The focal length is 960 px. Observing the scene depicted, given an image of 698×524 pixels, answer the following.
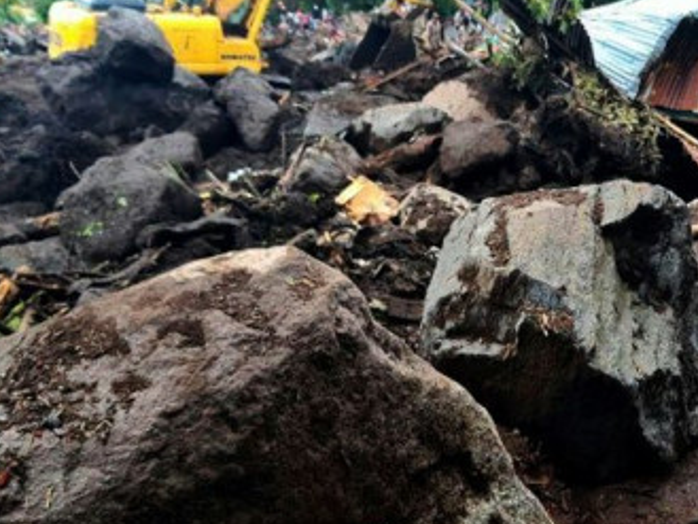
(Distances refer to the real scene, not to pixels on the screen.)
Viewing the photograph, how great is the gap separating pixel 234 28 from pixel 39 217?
745 cm

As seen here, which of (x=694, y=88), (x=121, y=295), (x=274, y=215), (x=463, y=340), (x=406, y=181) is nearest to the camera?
(x=121, y=295)

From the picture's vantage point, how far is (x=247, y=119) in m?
13.2

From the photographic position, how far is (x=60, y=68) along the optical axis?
15.0m

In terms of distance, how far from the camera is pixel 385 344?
138 inches

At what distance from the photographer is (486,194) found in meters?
9.81

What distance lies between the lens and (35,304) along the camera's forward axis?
23.1 feet

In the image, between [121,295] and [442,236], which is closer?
[121,295]

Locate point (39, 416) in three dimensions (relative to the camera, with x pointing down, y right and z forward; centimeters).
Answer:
(46, -91, 301)

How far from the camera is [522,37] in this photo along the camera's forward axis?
1226 centimetres

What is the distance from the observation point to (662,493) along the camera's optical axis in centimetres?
445

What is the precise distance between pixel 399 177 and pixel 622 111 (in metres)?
2.85

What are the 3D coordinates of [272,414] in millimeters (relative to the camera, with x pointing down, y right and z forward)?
(464, -225, 2967)

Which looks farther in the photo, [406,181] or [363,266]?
[406,181]

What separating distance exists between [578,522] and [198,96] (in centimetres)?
1104

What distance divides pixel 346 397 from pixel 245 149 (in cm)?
1026

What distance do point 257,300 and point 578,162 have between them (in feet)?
26.0

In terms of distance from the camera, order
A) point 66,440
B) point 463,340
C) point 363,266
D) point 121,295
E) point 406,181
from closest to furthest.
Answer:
point 66,440
point 121,295
point 463,340
point 363,266
point 406,181

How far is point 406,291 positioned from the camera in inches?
259

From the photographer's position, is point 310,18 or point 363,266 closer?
point 363,266

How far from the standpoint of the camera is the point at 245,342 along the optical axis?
3079 mm

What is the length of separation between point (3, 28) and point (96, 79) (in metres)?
23.6

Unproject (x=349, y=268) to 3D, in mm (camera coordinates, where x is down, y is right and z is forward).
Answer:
(46, 12, 6980)
